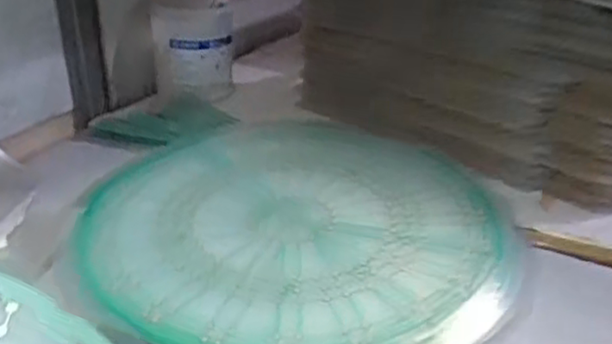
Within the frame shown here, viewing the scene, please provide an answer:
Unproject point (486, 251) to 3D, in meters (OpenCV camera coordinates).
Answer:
(0.147, 0.065, 0.551)

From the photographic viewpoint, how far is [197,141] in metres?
0.728

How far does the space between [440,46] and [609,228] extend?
246mm

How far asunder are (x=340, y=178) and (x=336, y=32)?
0.229m

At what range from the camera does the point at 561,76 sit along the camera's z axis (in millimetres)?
634

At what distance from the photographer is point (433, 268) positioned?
20.78 inches

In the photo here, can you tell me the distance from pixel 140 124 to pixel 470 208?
0.380 metres

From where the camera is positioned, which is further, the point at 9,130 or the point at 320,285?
the point at 9,130

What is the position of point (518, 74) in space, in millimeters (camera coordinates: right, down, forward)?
(206, -94, 664)

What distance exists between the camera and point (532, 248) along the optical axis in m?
0.581

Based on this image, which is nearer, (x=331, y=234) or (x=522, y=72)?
(x=331, y=234)

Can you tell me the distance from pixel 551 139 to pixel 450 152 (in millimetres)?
99

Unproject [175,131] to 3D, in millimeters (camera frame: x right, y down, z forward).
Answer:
(-142, -44, 754)

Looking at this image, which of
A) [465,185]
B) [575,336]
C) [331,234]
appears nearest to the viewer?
[575,336]

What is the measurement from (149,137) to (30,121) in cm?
12.2

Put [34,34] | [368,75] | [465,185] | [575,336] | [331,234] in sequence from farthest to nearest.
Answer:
[368,75]
[34,34]
[465,185]
[331,234]
[575,336]

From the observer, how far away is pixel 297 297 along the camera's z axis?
501mm

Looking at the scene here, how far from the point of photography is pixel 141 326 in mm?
471

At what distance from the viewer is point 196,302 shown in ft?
1.624

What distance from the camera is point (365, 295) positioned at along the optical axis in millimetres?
502

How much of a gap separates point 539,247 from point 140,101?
1.763 feet

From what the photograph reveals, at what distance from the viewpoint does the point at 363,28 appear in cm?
76.3

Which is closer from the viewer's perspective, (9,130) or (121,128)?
(9,130)
